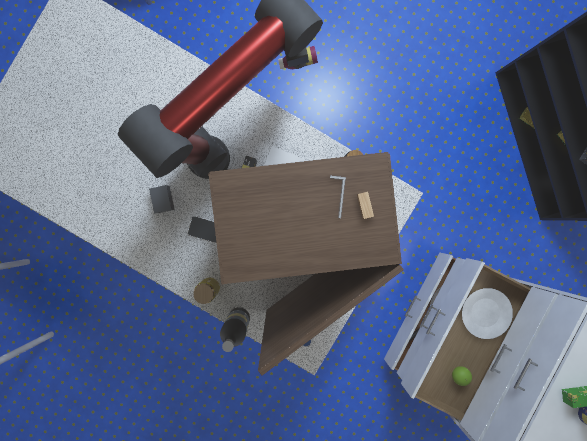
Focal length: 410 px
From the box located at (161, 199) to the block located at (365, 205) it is 2.5 feet.
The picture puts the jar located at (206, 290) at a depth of 4.1 feet.
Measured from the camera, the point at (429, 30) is 6.7 feet away.
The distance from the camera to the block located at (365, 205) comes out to 2.7 feet.
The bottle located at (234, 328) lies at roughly 3.8 feet from the camera.
